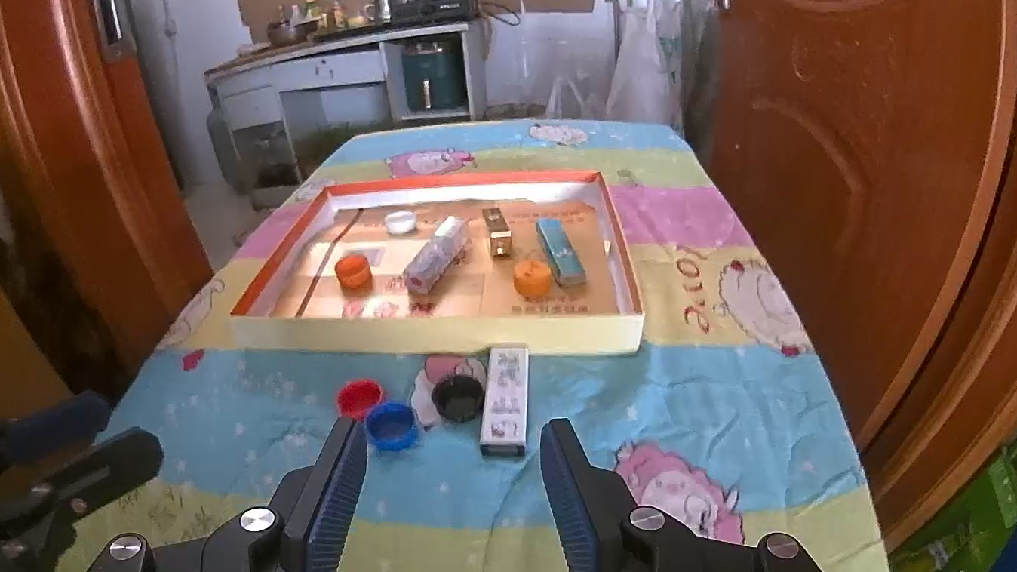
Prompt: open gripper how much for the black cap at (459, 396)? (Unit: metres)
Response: Approx. 0.031 metres.

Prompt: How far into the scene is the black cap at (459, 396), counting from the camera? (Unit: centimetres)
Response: Approx. 27.6 centimetres.

